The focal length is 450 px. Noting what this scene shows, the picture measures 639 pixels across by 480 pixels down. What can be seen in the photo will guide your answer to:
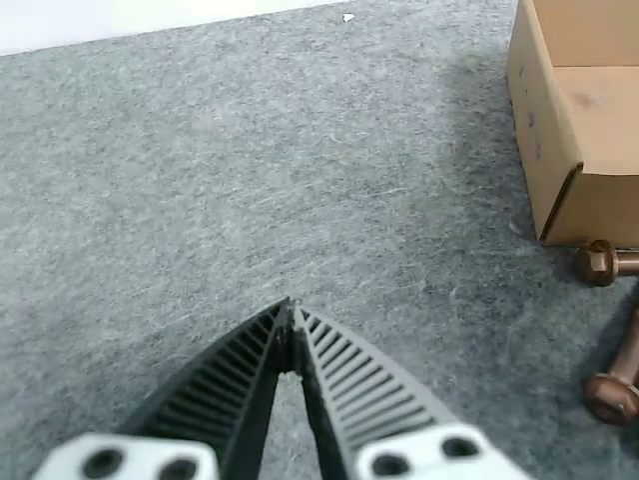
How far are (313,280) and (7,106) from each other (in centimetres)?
29.6

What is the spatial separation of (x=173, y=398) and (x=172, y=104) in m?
0.279

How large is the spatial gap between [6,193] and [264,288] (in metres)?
0.190

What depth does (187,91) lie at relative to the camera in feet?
1.089

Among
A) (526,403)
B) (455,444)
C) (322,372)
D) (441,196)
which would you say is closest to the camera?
(455,444)

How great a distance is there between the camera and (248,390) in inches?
3.72

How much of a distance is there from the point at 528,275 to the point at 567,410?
0.199 feet

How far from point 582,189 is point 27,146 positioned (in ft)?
1.109

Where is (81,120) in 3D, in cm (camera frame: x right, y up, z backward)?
(-17.1, 8.6, -32.4)

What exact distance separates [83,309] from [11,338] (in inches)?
1.38

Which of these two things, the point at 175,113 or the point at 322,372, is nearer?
the point at 322,372

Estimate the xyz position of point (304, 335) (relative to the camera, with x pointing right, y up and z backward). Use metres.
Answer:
(-0.004, -0.024, -0.115)

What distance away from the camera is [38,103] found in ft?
1.131

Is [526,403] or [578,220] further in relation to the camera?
[578,220]

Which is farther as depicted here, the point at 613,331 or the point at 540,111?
the point at 540,111

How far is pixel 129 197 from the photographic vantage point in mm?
269

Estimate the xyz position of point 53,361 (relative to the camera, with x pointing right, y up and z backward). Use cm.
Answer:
(-12.2, -5.5, -20.7)

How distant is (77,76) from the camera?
0.362 m

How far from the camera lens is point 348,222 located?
0.238 metres

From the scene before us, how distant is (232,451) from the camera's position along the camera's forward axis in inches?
3.09

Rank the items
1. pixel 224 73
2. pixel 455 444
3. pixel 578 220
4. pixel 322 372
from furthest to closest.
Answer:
1. pixel 224 73
2. pixel 578 220
3. pixel 322 372
4. pixel 455 444

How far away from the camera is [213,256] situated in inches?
9.23

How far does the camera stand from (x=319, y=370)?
9.9 centimetres
